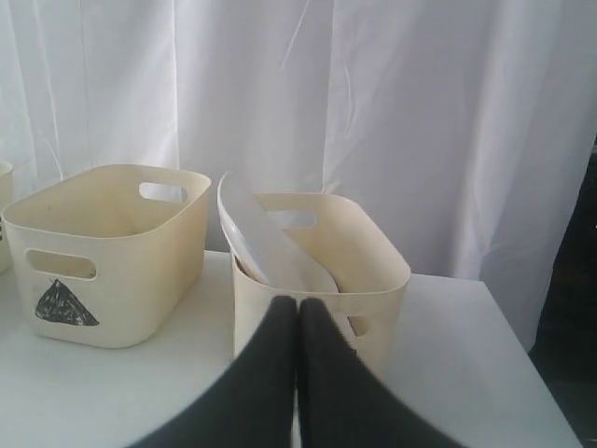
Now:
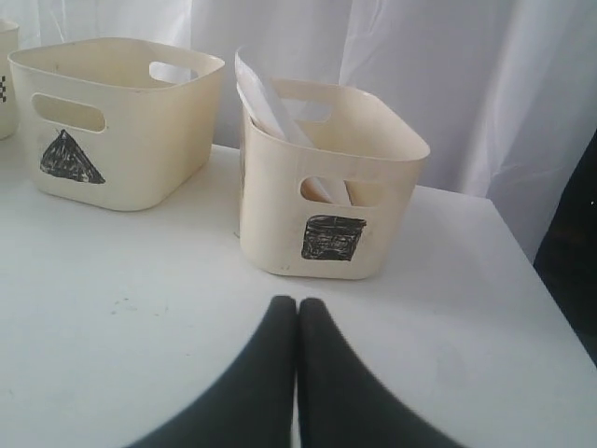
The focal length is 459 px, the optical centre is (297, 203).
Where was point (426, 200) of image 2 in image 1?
[420, 291]
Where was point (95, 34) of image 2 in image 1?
[87, 156]
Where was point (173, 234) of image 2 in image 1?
[169, 368]
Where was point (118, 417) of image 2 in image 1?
out of view
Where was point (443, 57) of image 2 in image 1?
[419, 150]
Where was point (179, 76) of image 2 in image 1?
[169, 191]
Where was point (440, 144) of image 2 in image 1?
[428, 228]
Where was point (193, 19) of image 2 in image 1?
[179, 137]
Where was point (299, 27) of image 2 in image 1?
[280, 136]
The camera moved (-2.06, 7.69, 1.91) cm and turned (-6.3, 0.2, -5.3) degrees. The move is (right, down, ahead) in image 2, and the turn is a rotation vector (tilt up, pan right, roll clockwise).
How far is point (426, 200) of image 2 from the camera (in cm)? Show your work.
In image 1: (420, 291)
Lens distortion: small
Without the rotation = (420, 291) rotated by (6.3, -0.2, 5.3) degrees = (410, 250)
Parallax in y = 250 − 200 = 50 px
Pixels from centre = 250 − 203 = 47 px
Depth = (focal length × move down − pixels from centre × move ahead) / parallax = (459 × 7.69 − 47 × 1.91) / 50 = (3529.71 − 89.77) / 50 = 3439.94 / 50 = 68.8 cm
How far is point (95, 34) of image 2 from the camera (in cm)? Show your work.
In image 1: (87, 156)
Lens distortion: small
Without the rotation = (87, 156) rotated by (6.3, -0.2, 5.3) degrees = (89, 84)
Parallax in y = 84 − 34 = 50 px
Pixels from centre = 84 − 203 = -119 px
Depth = (focal length × move down − pixels from centre × move ahead) / parallax = (459 × 7.69 − (-119) × 1.91) / 50 = (3529.71 − (-227.29)) / 50 = 3757 / 50 = 75.1 cm
